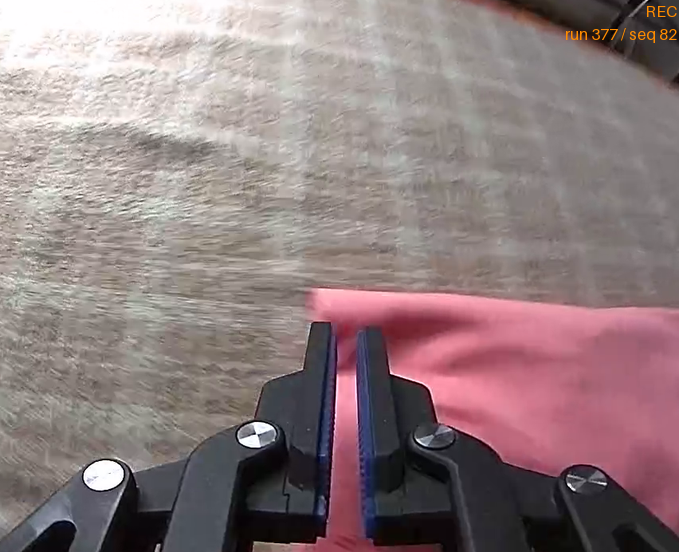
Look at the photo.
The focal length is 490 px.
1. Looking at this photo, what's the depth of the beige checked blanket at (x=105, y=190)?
168 millimeters or so.
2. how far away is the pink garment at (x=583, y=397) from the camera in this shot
I'd say 161 millimeters.
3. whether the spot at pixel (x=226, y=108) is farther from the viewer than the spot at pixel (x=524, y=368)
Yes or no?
Yes
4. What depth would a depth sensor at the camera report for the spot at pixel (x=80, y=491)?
I'd estimate 66 millimeters.
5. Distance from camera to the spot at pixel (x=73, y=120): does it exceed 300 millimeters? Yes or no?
No
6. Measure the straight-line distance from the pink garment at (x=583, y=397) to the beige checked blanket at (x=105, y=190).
About 193 millimeters.
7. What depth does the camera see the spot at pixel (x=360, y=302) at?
The camera is 170 millimeters from the spot at pixel (x=360, y=302).
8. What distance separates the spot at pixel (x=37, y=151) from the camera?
Somewhere near 165 millimeters.
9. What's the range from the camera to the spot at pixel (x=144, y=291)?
Roughly 155 millimeters.
